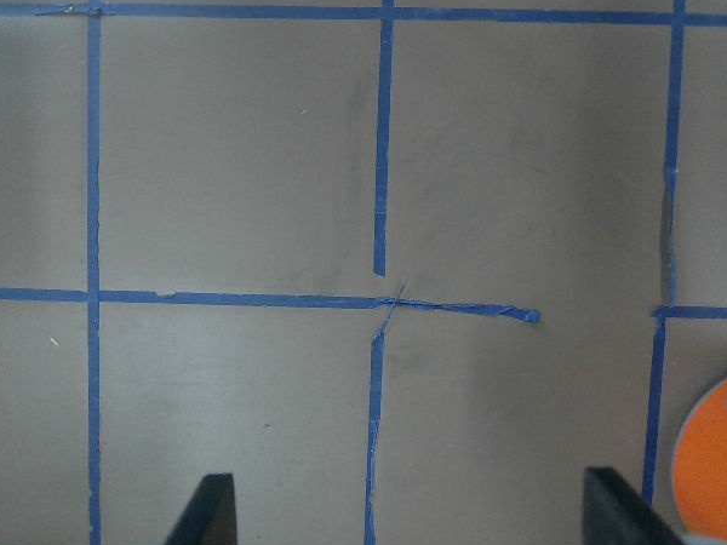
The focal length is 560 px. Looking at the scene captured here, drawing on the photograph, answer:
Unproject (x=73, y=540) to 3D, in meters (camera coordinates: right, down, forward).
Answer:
(-0.260, 0.241, 0.498)

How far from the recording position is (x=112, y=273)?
481mm

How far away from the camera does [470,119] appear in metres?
0.468

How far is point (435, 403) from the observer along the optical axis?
484 millimetres

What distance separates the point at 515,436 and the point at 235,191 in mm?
318

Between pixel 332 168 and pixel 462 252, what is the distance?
13.0 centimetres

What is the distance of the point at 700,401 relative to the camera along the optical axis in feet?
1.534

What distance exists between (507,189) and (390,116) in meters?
0.114

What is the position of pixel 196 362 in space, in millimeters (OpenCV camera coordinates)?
(-144, 78, 485)

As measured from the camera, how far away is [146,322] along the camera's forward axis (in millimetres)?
484

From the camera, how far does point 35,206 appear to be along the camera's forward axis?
47.9cm

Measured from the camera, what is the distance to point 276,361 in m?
0.484

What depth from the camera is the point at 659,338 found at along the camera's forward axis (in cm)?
47.6

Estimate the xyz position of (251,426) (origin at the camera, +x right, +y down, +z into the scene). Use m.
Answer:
(-0.098, 0.135, 0.488)

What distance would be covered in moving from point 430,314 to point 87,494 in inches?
13.51

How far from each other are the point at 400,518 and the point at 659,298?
29.3 centimetres

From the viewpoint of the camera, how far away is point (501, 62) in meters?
0.465

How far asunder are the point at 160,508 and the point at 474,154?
0.411m
